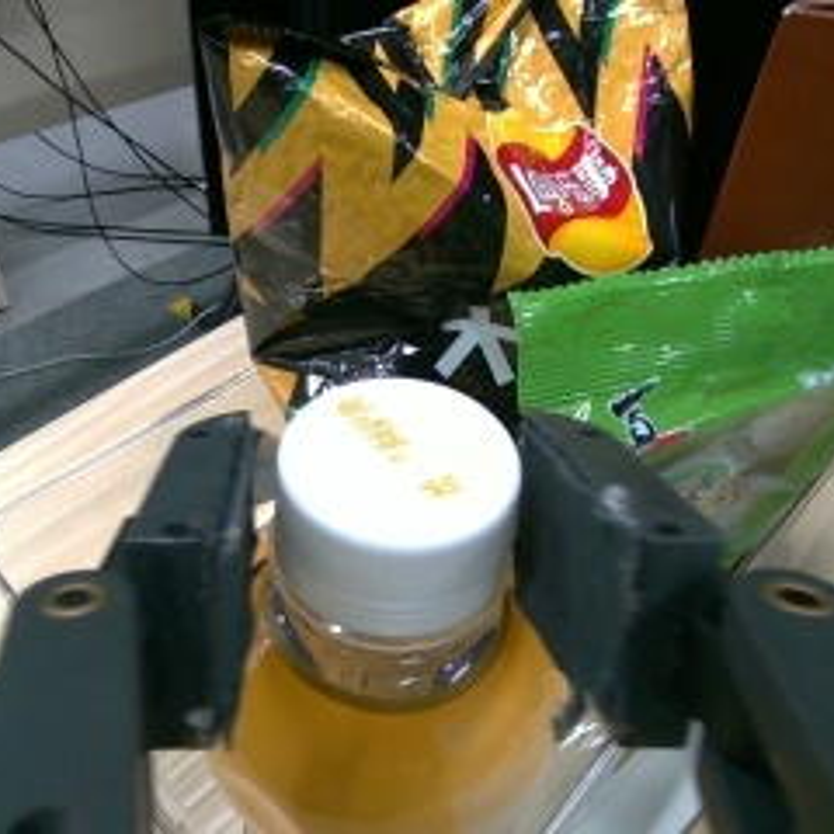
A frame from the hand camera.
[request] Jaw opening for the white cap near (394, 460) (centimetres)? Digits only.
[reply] 2.3
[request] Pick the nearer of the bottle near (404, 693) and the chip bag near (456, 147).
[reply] bottle
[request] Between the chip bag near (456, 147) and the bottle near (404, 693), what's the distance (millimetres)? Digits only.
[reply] 127
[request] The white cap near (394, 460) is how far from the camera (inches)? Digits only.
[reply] 3.1
